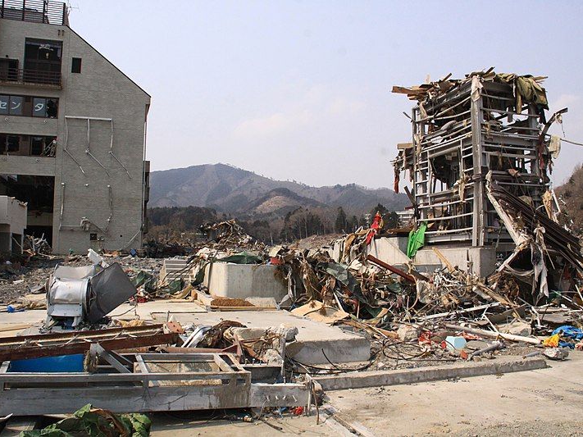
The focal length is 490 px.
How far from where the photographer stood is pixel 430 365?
783 cm

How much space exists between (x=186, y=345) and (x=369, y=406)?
2568 millimetres

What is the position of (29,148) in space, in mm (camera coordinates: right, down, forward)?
(-18833, -5014, 35077)

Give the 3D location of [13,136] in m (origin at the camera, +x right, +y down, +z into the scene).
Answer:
(-19.87, -5.86, 34.82)

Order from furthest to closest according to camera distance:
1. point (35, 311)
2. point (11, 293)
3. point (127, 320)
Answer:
point (11, 293), point (35, 311), point (127, 320)

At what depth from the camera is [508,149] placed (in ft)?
57.8

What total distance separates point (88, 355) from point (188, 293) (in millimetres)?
9526

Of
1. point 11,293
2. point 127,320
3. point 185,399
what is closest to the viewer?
point 185,399

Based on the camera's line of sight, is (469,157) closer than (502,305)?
No

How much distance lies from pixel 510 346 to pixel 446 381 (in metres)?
3.34

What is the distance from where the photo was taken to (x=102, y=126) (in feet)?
120

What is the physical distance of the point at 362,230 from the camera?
2056 centimetres

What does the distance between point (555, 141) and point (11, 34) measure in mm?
36600

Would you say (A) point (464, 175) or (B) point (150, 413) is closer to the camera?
(B) point (150, 413)

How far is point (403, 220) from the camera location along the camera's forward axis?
1002 inches

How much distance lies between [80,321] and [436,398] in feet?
18.9

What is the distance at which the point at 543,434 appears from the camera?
194 inches

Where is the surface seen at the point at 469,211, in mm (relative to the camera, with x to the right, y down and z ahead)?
(6617, -242, 18308)

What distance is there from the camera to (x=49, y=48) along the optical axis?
121 ft

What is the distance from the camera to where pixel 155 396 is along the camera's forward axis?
4.81 metres

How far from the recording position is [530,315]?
42.4ft

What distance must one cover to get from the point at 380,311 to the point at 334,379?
19.6 ft

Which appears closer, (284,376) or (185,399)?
(185,399)
